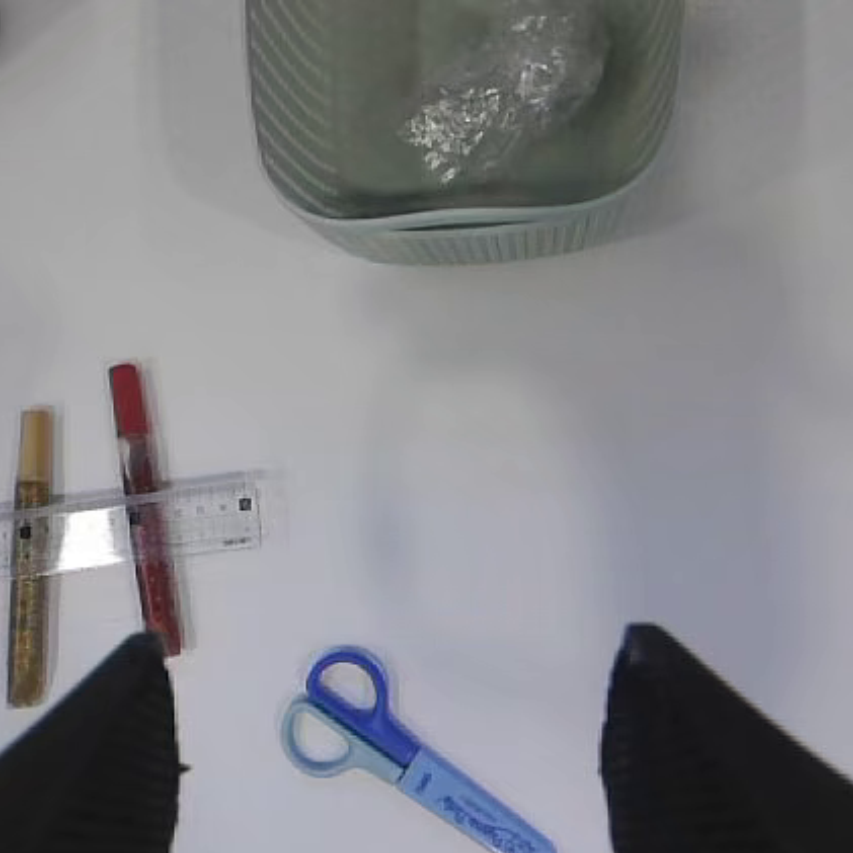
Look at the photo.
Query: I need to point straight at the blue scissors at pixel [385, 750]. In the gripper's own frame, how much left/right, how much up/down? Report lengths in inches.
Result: 0.2 inches to the right, 8.2 inches down
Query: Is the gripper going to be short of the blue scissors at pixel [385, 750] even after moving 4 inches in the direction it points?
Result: yes
